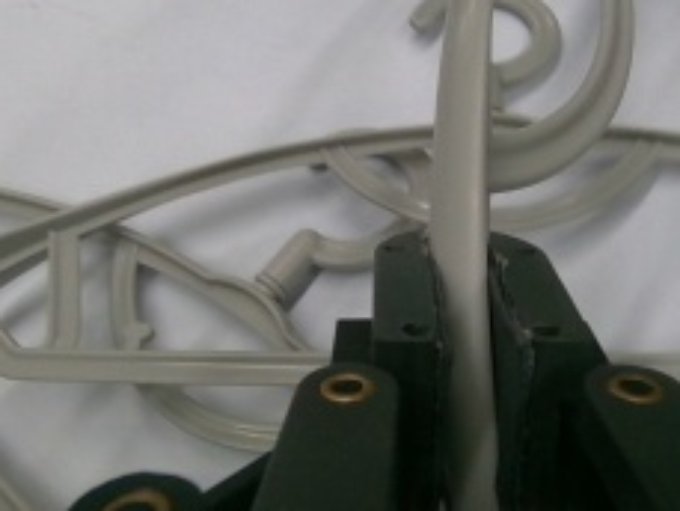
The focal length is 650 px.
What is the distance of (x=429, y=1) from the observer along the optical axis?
0.28 meters

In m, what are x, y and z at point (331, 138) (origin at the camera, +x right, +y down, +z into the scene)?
(-0.003, -0.045, 0.246)

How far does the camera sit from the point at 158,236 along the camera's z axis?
259mm

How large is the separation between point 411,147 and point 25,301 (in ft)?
0.53

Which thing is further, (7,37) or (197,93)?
(7,37)

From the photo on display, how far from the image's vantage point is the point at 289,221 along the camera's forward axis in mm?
249

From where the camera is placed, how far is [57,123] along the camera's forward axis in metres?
0.30

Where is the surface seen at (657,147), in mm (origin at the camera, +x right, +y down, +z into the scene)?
(117, -40, 227)

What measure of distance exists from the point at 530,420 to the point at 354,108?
0.693ft

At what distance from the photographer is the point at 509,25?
0.27 meters

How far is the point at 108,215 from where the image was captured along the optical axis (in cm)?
24.2

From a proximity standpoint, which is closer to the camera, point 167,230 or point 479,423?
point 479,423

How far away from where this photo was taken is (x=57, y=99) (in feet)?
1.00

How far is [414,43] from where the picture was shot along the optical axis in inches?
11.00

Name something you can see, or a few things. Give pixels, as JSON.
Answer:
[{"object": "bar", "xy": [467, 384]}]

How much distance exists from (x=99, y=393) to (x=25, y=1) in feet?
0.74

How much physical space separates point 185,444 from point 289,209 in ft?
0.30

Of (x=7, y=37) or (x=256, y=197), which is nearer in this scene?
(x=256, y=197)
